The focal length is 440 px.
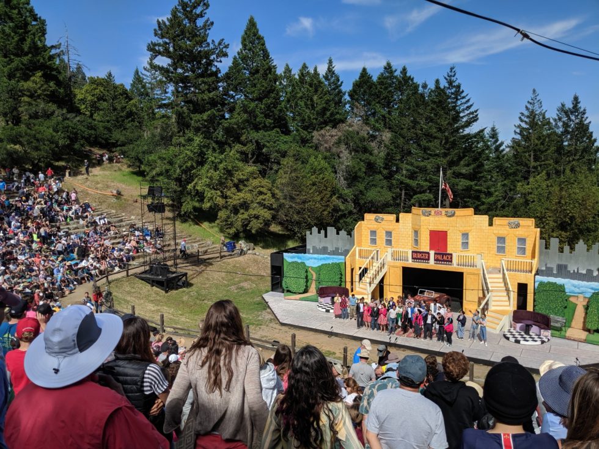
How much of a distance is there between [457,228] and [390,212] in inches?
734

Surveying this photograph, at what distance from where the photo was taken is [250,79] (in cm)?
4494

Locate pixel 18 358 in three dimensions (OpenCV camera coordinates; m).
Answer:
(-2.56, 1.22, 4.01)

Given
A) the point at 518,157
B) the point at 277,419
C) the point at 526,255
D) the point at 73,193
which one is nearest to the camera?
the point at 277,419

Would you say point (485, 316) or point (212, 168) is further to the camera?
point (212, 168)

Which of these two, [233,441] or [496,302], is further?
[496,302]

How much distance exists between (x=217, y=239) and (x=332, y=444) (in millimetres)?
35023

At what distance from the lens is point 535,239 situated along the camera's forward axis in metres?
22.3

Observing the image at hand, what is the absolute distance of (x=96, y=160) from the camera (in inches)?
1763

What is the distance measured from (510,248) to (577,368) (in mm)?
21259

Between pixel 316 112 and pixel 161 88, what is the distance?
603 inches

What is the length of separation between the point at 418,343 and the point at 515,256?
795 centimetres

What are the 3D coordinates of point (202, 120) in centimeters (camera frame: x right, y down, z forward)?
(-870, -933, 3934)

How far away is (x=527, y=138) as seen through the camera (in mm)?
49281

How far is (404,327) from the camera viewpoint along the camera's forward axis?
1967 cm

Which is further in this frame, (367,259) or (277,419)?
(367,259)

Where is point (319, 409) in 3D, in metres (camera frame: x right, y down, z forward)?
(0.14, 1.28, 3.05)

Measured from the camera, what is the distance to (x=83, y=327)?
8.37ft

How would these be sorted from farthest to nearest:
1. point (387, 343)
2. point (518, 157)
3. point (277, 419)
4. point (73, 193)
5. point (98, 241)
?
point (518, 157), point (73, 193), point (98, 241), point (387, 343), point (277, 419)

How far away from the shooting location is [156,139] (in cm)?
4241

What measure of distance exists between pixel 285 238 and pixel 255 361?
3650 cm

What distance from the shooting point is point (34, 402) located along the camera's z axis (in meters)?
2.34

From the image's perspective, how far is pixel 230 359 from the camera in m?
3.39
